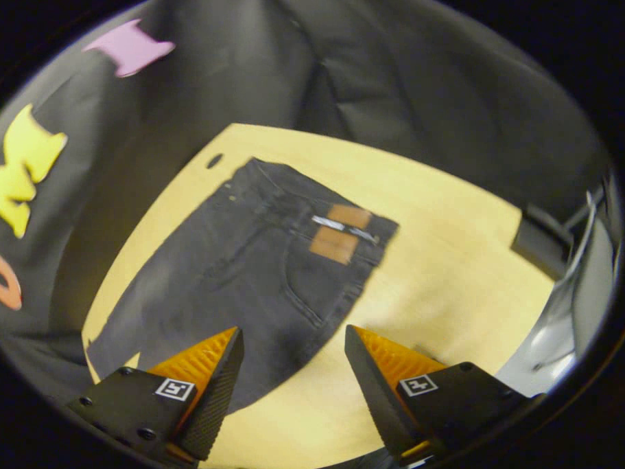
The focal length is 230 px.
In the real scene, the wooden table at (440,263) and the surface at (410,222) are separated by 58 mm, point to point.
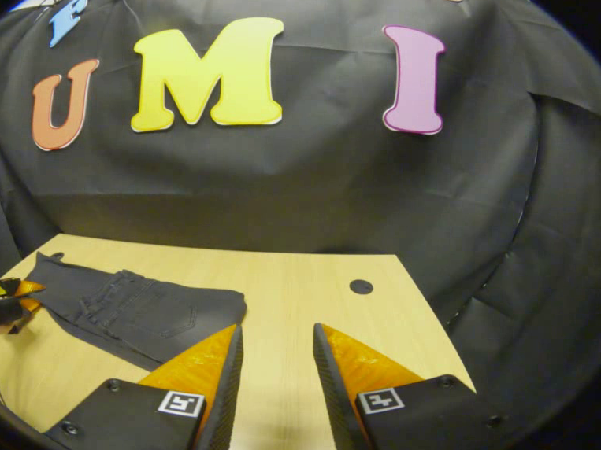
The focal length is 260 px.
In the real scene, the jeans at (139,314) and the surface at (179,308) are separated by 85 mm, point to point.
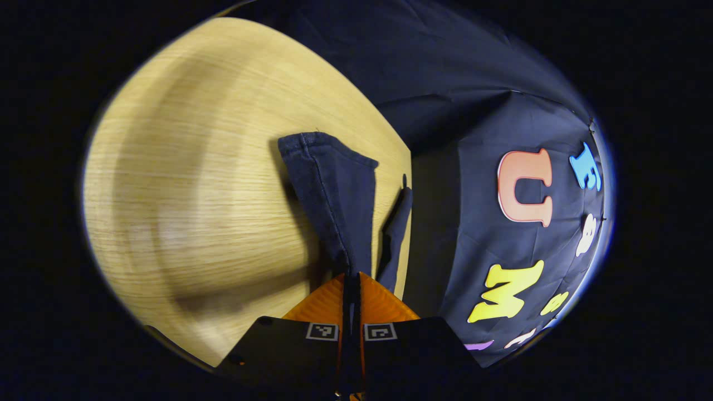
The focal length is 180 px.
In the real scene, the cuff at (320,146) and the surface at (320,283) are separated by 149 mm, point to point.
